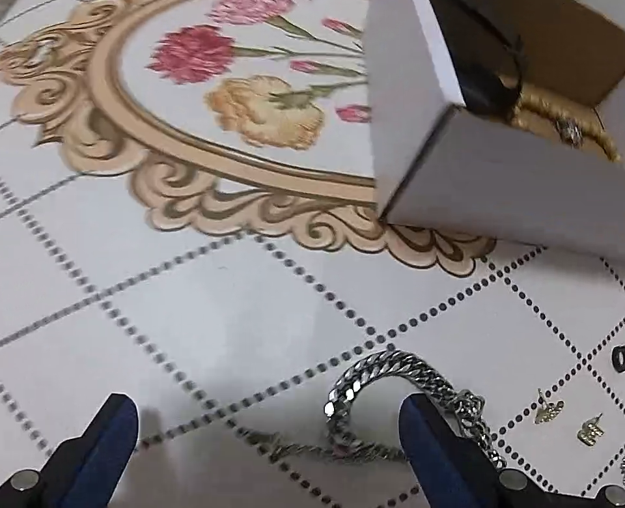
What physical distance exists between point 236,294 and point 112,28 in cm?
17.4

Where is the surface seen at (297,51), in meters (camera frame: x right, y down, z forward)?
(-0.005, -0.104, 0.187)

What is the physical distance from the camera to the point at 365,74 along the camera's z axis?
187 millimetres

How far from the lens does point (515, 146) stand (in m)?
0.10

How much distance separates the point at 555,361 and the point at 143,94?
0.22 meters

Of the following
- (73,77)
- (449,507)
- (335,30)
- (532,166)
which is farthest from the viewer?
(335,30)

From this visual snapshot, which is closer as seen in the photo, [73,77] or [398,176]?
[398,176]

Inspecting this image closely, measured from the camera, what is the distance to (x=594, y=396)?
0.476 ft

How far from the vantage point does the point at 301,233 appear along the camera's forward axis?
151 millimetres

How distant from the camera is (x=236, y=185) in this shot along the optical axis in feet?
0.51

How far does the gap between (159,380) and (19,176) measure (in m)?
0.12

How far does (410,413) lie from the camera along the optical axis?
0.10m

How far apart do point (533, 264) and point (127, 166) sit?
182 millimetres

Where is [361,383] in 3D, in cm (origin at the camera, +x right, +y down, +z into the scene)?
(1.8, 4.5, 13.4)

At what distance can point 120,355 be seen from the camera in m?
0.12

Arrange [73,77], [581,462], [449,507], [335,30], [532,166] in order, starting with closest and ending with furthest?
[449,507] < [532,166] < [581,462] < [73,77] < [335,30]

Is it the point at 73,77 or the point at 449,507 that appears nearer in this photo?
the point at 449,507

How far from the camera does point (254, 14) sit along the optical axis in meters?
0.20

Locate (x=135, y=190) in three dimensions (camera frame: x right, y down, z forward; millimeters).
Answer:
(-70, -27, 148)

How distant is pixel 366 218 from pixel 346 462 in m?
0.09

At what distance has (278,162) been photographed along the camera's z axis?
161 mm

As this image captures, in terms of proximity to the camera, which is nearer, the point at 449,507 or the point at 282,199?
the point at 449,507
